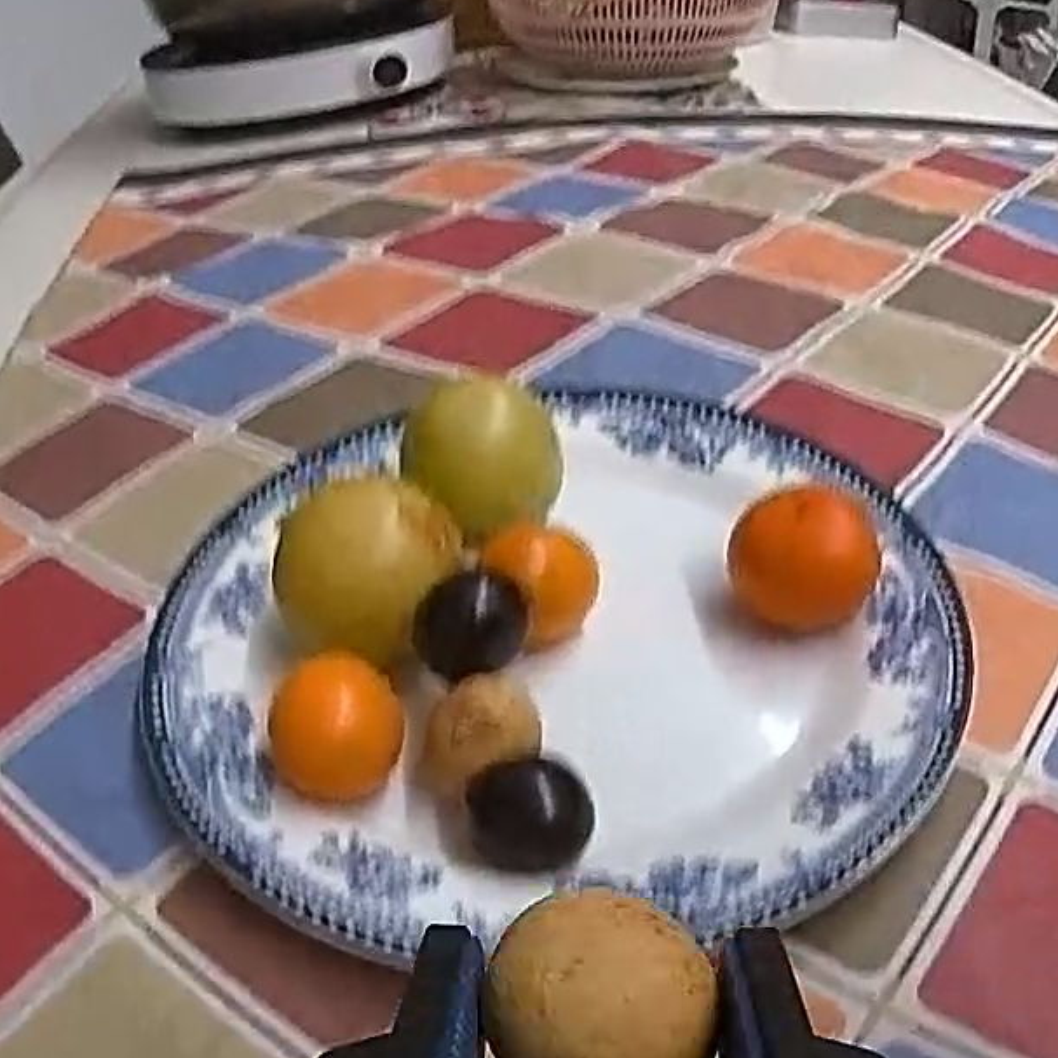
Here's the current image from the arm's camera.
1. In this gripper camera view, is the dark plum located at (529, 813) narrow enough to fit between fingers that open to 1 centimeter? Return a boolean.
false
2. Which horizontal direction in the frame leads the blue-and-white plate located at (752, 766) to the dark plum?
left
